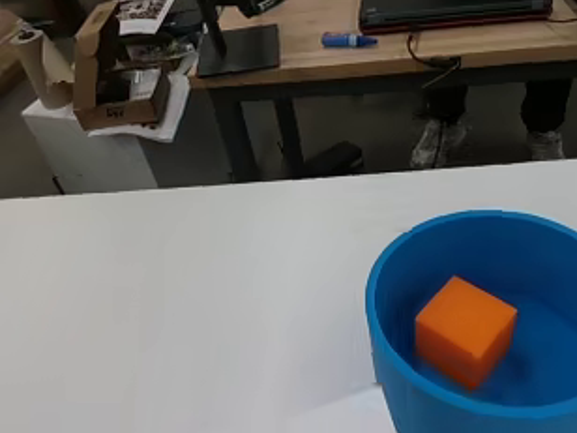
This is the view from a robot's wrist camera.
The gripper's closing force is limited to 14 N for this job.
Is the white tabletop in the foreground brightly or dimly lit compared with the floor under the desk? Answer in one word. Brightly
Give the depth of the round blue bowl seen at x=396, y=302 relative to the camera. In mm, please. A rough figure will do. 435mm.
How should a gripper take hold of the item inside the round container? Reach in from above through the open top and grip two opposite faces gently, without bumping the container's rim.
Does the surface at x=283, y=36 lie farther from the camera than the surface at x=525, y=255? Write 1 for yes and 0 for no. 1
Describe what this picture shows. A blue container holding an orange cube is on a white table, with a cluttered wooden desk, an open cardboard box and a person's feet in the background.
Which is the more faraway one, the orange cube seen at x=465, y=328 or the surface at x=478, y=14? The surface at x=478, y=14.
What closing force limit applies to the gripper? The gripper's closing force is limited to 14 N.
